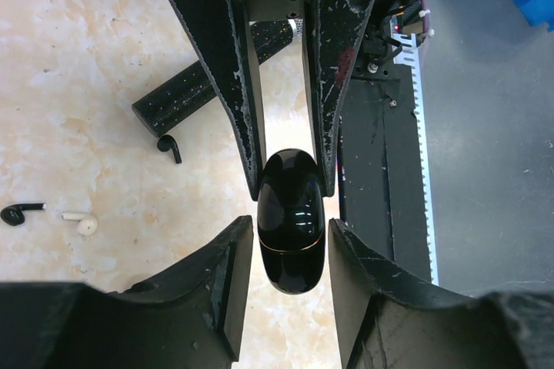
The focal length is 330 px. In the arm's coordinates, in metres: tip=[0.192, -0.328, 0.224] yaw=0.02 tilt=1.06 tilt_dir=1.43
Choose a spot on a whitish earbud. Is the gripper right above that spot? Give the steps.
Whitish earbud: at (86, 228)
Going straight down, the gripper lands at: (287, 227)
Offset right in the picture ≈ -0.132 m
Offset up in the picture ≈ 0.004 m
Picture right, in the arm's axes = (cos(yaw), sin(yaw)) = (cos(0.02), sin(0.02)) = (1.000, 0.020)
Picture up, in the arm's axes = (-sin(yaw), cos(yaw)) = (-0.020, 1.000)
Move = offset right × picture right + offset up × picture up = -0.132 × (1.000, 0.020) + 0.004 × (-0.020, 1.000) = (-0.132, 0.001) m
Target = tip + move = (0.192, -0.328) + (-0.132, 0.001) = (0.060, -0.327) m
Distance to move = √((-0.132)² + 0.001²) = 0.132 m
Lined up (within 0.02 m)? 0.132 ≥ 0.02, so no
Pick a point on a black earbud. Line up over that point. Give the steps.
Black earbud: at (168, 144)
Going straight down, the gripper lands at: (287, 227)
Offset right in the picture ≈ -0.066 m
Offset up in the picture ≈ 0.088 m
Picture right, in the arm's axes = (cos(yaw), sin(yaw)) = (cos(0.02), sin(0.02)) = (1.000, 0.020)
Picture up, in the arm's axes = (-sin(yaw), cos(yaw)) = (-0.020, 1.000)
Move = offset right × picture right + offset up × picture up = -0.066 × (1.000, 0.020) + 0.088 × (-0.020, 1.000) = (-0.068, 0.087) m
Target = tip + move = (0.192, -0.328) + (-0.068, 0.087) = (0.124, -0.241) m
Distance to move = √((-0.068)² + 0.087²) = 0.110 m
Lined up to begin with (within 0.02 m)? 0.110 ≥ 0.02, so no
